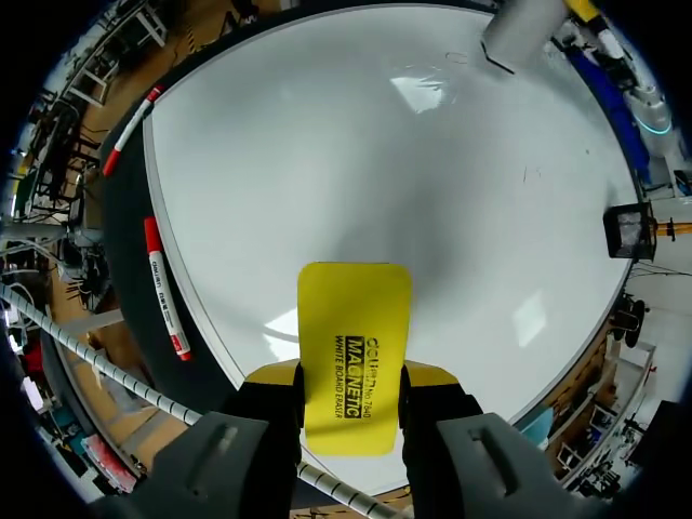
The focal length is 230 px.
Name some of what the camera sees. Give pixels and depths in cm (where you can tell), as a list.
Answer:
- black mesh basket [627, 225]
- eraser [355, 347]: 8.9 cm

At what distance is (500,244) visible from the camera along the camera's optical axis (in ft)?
0.564

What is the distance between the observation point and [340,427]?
8.9cm

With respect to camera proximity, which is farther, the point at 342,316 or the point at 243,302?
the point at 243,302

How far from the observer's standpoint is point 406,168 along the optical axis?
6.59 inches

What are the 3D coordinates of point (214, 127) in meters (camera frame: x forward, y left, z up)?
(0.160, 0.132, 0.132)

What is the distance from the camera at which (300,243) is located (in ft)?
0.546

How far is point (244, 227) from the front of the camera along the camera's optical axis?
16.4 centimetres

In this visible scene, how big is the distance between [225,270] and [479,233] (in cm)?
21.3

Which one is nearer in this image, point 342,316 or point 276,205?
point 342,316

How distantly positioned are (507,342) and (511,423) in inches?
5.40

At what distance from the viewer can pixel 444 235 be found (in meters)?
0.170

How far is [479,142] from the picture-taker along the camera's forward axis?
0.554 feet

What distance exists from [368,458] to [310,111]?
34.0 cm

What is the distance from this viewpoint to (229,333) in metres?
0.166

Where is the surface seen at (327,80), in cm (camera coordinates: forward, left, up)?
(16.3, 2.3, 17.4)

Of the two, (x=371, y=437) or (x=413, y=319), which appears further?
(x=413, y=319)

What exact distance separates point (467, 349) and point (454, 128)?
0.202 m
